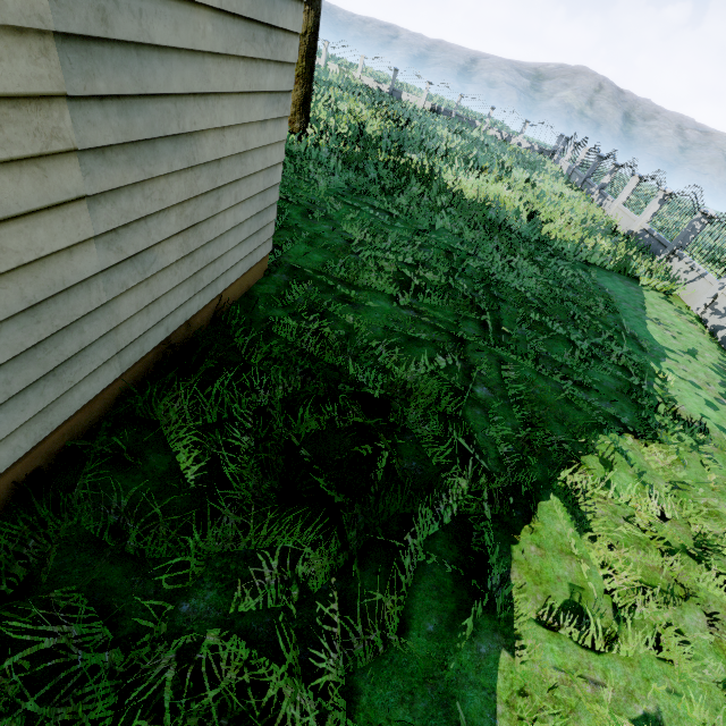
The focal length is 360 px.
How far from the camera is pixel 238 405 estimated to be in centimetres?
360

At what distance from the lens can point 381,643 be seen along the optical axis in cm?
255

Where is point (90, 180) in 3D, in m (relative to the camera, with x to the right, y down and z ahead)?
(-1.60, -1.07, 2.13)

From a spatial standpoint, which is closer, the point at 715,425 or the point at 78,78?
the point at 78,78

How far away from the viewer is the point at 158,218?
9.24ft

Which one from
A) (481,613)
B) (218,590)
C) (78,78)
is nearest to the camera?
(78,78)

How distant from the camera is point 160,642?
2229 millimetres

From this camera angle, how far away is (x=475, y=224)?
416 inches

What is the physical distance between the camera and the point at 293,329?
4.64 m

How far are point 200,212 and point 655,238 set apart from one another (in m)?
17.2

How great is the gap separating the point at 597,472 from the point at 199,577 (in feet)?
14.8

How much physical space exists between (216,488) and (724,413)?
868cm

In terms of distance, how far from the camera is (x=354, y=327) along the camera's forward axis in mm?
5254

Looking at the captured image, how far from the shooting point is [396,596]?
2662 millimetres

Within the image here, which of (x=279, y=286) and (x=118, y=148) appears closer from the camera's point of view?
(x=118, y=148)

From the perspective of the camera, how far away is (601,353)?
7.03m

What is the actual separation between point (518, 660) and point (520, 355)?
4.35m

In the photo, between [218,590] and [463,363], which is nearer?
[218,590]

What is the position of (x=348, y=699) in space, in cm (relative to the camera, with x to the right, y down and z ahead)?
(-9, 212, 229)

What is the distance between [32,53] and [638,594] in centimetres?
552

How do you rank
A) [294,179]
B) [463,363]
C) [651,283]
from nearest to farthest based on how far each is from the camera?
[463,363] < [294,179] < [651,283]

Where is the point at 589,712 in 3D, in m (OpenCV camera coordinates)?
(1.63, 2.52, 2.61)

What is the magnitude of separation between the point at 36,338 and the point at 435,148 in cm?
1869
